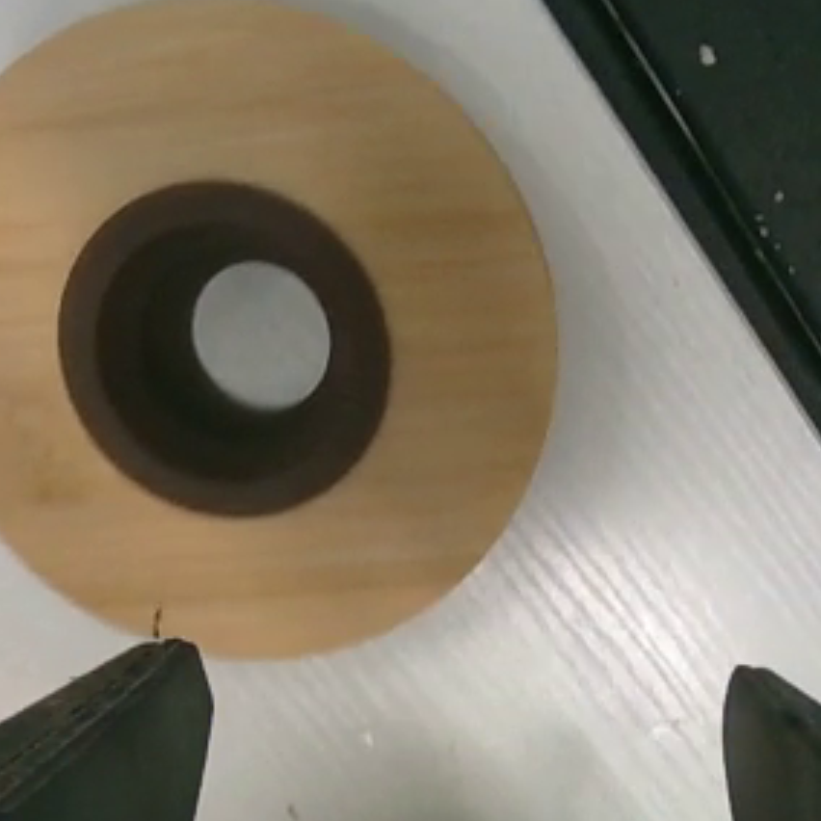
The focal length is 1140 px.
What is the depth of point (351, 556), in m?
0.215
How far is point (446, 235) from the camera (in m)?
0.194
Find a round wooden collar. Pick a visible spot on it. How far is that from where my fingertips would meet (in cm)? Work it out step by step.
Where the fingertips would meet: pixel (463, 677), depth ≈ 15.0 cm
Round wooden collar: pixel (174, 140), depth ≈ 19.2 cm
Ahead = object depth − fingertip depth = 19.2 − 15.0 = 4.2 cm
Right of the fingertips ≈ -5.1 cm
Down from the fingertips ≈ -8.7 cm
Total distance = √(ahead² + right² + down²) = √(4.2² + (-5.1)² + (-8.7)²) = 10.9 cm
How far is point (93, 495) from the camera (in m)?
0.215
